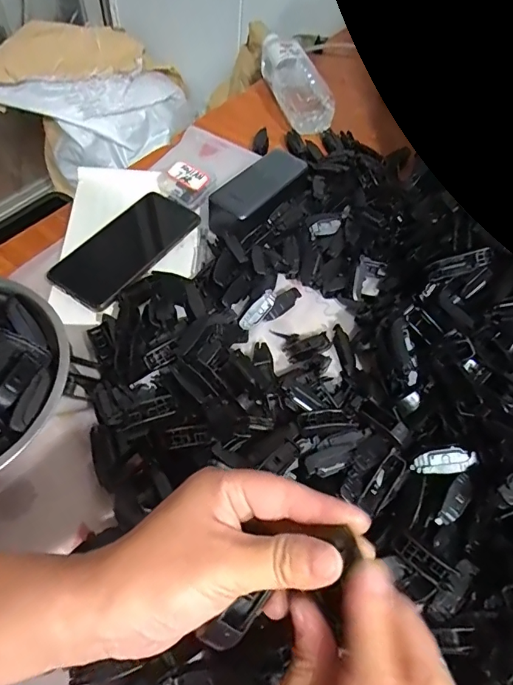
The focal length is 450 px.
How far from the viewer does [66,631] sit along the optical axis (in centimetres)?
18.9

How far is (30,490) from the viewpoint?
0.351 meters

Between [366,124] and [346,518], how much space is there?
2.068 feet

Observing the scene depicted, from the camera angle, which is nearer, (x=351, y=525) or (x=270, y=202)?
(x=351, y=525)

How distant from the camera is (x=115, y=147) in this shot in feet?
3.463

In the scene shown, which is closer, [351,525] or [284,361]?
[351,525]

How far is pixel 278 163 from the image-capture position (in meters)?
0.523

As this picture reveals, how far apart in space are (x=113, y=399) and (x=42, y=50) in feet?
2.950

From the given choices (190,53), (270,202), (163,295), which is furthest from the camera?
(190,53)

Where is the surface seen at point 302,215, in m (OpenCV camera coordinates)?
(0.053, -0.146, 0.510)

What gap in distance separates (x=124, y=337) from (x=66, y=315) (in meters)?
0.090

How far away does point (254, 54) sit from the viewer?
0.792 m

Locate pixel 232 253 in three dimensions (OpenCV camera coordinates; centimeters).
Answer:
(-2.5, -9.4, 46.8)

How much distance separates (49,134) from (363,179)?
2.764ft

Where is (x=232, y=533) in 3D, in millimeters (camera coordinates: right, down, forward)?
(-11, 85, 197)

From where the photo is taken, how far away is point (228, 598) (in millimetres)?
188

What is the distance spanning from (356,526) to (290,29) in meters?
0.950

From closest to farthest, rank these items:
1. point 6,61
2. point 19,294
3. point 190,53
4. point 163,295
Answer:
point 19,294
point 163,295
point 6,61
point 190,53

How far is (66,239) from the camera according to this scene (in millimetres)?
485

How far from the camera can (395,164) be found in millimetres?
558

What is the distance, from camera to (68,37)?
949 millimetres

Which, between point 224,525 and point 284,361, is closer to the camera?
point 224,525

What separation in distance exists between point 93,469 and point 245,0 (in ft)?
3.583
